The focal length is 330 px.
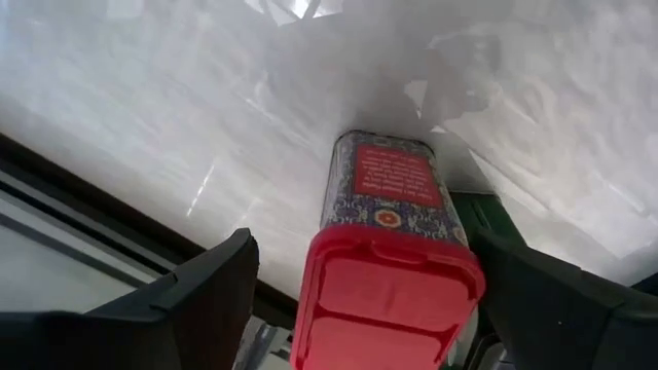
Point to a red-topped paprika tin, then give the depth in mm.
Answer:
[386,258], 81 mm

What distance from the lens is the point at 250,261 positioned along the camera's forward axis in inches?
3.73

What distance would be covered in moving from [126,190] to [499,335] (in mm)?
190

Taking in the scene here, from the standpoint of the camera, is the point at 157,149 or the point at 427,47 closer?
the point at 427,47

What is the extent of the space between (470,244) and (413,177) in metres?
0.03

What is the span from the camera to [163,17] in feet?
0.44

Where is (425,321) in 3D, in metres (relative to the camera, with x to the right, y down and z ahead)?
(0.025, 0.036, 0.089)

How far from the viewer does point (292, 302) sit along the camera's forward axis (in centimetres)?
21.9

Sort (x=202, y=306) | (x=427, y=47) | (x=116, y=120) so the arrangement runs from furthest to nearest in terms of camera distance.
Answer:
(x=116, y=120) → (x=427, y=47) → (x=202, y=306)

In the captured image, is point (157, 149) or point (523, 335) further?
point (157, 149)

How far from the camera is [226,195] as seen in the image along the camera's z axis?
178 mm

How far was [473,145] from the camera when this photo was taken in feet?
0.49

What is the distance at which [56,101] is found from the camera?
16.0 cm

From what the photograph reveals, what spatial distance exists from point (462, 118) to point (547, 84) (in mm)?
34

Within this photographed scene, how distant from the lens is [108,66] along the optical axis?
0.487 feet

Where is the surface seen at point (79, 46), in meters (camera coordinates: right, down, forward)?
(-0.111, -0.063, 0.145)

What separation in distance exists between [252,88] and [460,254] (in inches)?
4.35

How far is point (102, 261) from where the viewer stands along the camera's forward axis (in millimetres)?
195
